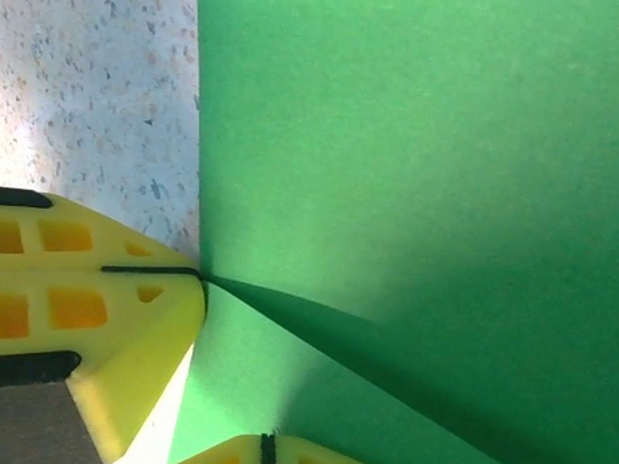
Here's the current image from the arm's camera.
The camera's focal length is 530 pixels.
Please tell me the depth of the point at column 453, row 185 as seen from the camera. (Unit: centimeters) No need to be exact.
8 centimeters
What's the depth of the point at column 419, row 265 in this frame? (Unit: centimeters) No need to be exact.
8 centimeters
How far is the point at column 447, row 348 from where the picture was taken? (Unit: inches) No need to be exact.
3 inches
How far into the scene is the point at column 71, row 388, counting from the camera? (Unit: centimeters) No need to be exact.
8 centimeters
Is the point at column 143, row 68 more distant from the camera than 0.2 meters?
no
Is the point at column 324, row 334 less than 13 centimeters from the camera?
yes
